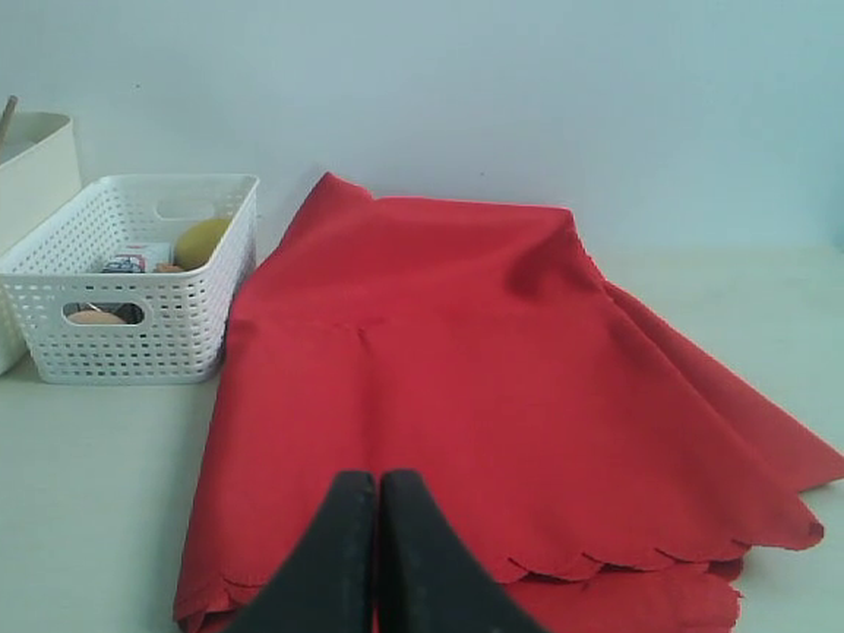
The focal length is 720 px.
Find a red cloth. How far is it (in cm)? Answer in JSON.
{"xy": [449, 339], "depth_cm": 53.3}
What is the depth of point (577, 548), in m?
0.353
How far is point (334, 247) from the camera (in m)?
0.574
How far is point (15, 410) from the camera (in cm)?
48.7
